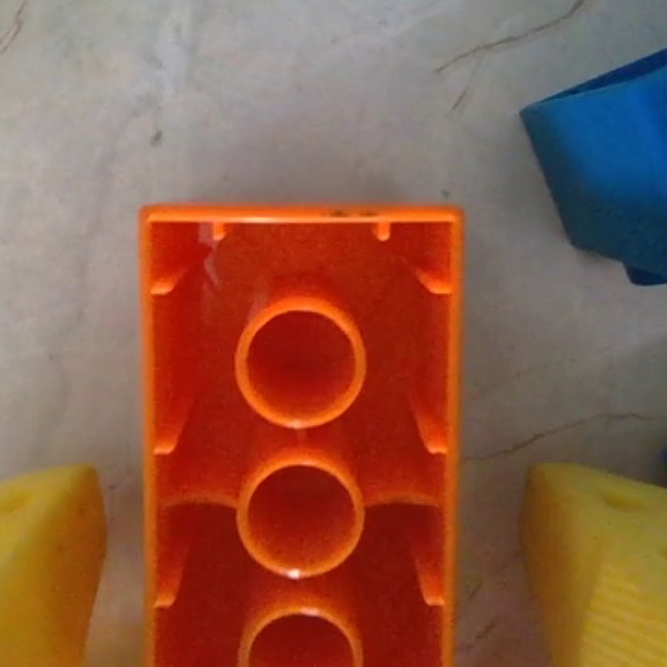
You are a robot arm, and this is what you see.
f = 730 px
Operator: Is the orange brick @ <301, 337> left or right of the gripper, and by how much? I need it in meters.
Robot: Around 0.001 m to the left.
